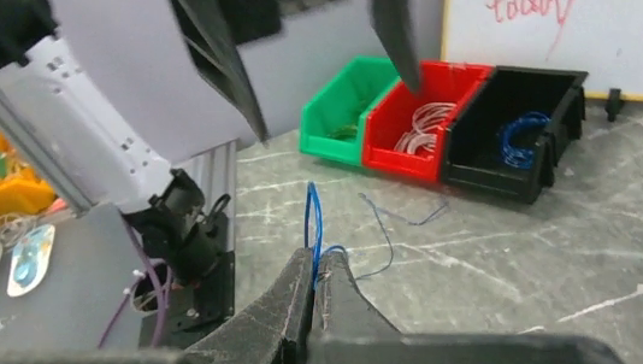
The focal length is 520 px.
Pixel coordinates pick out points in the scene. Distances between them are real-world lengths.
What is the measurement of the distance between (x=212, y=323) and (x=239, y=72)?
16.87 inches

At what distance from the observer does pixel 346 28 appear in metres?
0.842

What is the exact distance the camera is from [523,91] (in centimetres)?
67.6

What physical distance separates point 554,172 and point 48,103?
21.56 inches

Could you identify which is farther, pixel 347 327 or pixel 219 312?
pixel 219 312

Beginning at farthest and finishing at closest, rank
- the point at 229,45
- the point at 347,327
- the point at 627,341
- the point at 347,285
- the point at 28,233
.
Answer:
the point at 28,233 → the point at 627,341 → the point at 229,45 → the point at 347,285 → the point at 347,327

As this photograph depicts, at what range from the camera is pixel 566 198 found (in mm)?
583

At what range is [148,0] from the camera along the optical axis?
0.786 metres

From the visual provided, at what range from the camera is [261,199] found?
2.586 feet

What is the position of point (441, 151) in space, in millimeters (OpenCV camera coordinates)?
(145, -37, 628)

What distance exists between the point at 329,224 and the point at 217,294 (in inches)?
6.62

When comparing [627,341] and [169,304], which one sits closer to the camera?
[627,341]

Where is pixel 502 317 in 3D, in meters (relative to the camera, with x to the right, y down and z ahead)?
(0.177, 0.133, 0.500)

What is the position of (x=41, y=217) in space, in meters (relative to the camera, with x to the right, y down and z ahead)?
(-0.521, 0.067, 0.987)

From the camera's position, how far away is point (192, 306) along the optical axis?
25.79 inches

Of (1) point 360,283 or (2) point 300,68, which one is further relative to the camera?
(2) point 300,68

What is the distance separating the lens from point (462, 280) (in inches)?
21.67

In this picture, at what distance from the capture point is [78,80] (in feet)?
1.761

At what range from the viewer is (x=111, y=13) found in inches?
31.09

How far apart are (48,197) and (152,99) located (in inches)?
12.55

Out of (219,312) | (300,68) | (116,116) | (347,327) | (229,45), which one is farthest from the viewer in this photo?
(300,68)

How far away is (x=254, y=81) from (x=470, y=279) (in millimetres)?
504

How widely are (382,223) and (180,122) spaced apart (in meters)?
0.437
